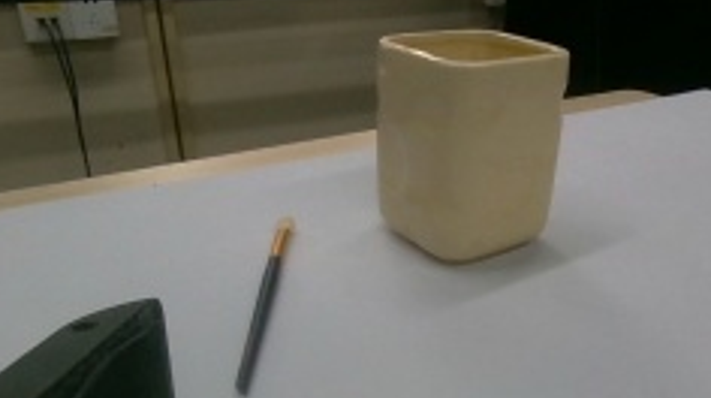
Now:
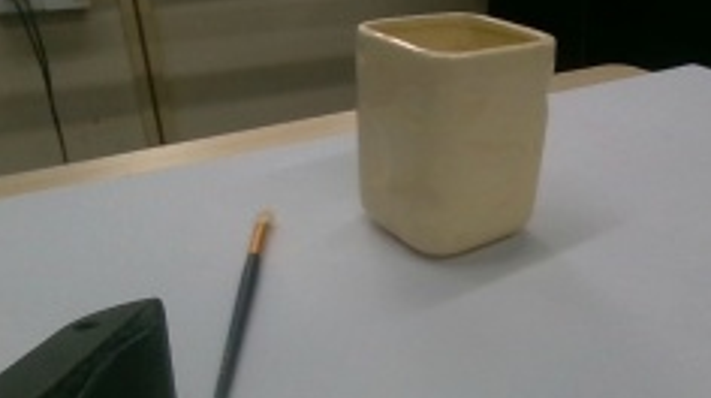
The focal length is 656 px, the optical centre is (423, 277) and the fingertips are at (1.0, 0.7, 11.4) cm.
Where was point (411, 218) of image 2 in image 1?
[428, 224]
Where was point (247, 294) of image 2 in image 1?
[268, 295]
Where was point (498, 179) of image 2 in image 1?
[514, 186]
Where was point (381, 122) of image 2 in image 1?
[400, 129]
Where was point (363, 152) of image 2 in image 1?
[381, 159]
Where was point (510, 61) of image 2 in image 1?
[526, 72]
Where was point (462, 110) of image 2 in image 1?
[479, 117]
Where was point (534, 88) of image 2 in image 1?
[549, 99]
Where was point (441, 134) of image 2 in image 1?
[458, 139]
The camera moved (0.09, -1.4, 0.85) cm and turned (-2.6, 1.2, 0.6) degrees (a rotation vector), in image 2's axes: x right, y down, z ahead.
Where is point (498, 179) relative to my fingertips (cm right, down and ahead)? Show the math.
Same point in image 1: (514, 186)
Lens distortion: small
Without the rotation = (514, 186) rotated by (2.6, -1.2, -0.6) degrees = (500, 155)
Disparity in y = 155 − 179 = -24 px
Pixels from centre = 155 − 277 = -122 px
Depth = (focal length × move down − pixels from centre × move ahead) ÷ disparity = (656 × (-1.4) − (-122) × 0.85) ÷ (-24) = (-918.4 − (-103.7)) ÷ (-24) = -814.7 ÷ (-24) = 33.9 cm
Right of the camera = (x − centre x) × depth ÷ focal length = (498 − 423) × 33.9 ÷ 656 = 3.9 cm
Down from the camera = (y − centre y) × depth ÷ focal length = (179 − 277) × 33.9 ÷ 656 = -5.1 cm
Offset = (right, down, depth) − fingertips = (3.9, -5.1, 33.9) − (1.0, 0.7, 11.4) = (2.9, -5.8, 22.5) cm
Is that point where the fingertips would close? no
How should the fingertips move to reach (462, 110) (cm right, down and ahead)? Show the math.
Same point in image 1: (479, 117)
Lens distortion: small
Without the rotation = (479, 117) rotated by (2.6, -1.2, -0.6) degrees = (464, 85)
Disparity in y = 85 − 110 = -25 px
Pixels from centre = 85 − 277 = -192 px
Depth = (focal length × move down − pixels from centre × move ahead) ÷ disparity = (656 × (-1.4) − (-192) × 0.85) ÷ (-25) = (-918.4 − (-163.2)) ÷ (-25) = -755.2 ÷ (-25) = 30.2 cm
Right of the camera = (x − centre x) × depth ÷ focal length = (462 − 423) × 30.2 ÷ 656 = 1.8 cm
Down from the camera = (y − centre y) × depth ÷ focal length = (110 − 277) × 30.2 ÷ 656 = -7.7 cm
Offset = (right, down, depth) − fingertips = (1.8, -7.7, 30.2) − (1.0, 0.7, 11.4) = (0.8, -8.4, 18.8) cm
Is that point where the fingertips would close? no
